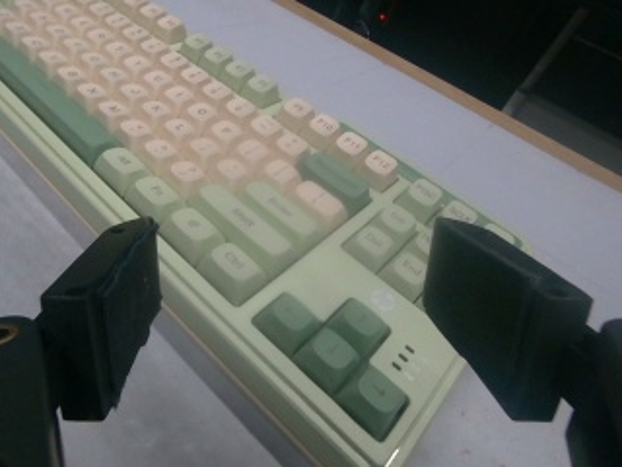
(1) Does the Ctrl key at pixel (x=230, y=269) span less than 10 millimeters in width? Write 1 for yes and 0 for no.
Solution: 0
(2) Moving the Ctrl key toward the keyboard at pixel (x=162, y=131): up or down, as seen in the picture?
Solution: Up.
